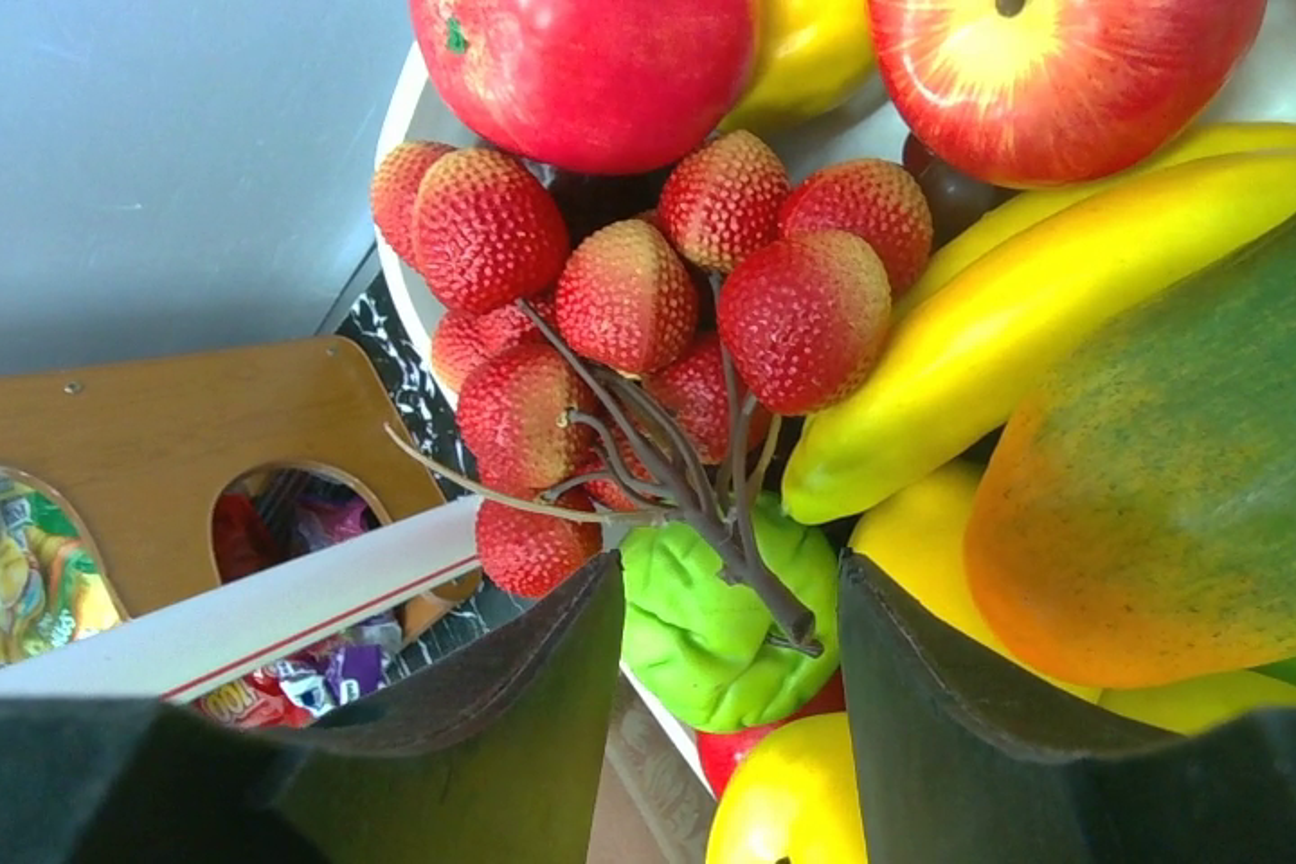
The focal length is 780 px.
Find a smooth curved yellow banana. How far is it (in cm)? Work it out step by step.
Location: (1086, 270)
Edge pixels: (783, 490), (1251, 153)
Apparent size = √((1251 - 783)² + (490 - 153)²) = 577 px
Real size ≈ 12.0 cm
Distance from the camera = focal length · real size / apparent size = 780 · 12.0 / 577 = 16.2 cm
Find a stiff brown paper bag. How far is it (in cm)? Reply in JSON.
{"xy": [170, 423], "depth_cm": 40.7}
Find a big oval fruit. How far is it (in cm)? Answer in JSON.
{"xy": [1266, 449], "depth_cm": 11.2}
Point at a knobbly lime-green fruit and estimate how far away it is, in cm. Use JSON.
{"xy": [710, 623], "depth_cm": 19.7}
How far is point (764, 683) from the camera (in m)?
0.21
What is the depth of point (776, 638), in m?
0.21
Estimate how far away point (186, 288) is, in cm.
45.1
